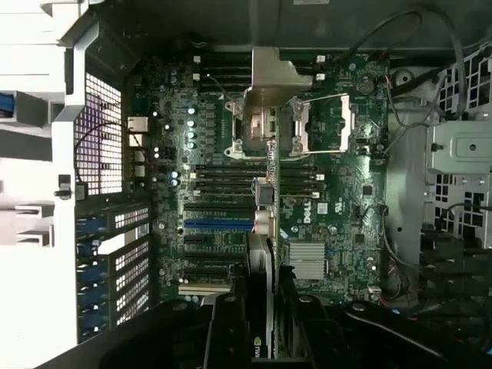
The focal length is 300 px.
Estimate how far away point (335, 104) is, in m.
0.36
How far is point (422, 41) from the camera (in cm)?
32.4
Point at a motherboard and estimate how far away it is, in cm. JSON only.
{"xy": [324, 226], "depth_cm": 36.6}
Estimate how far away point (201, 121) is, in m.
0.37
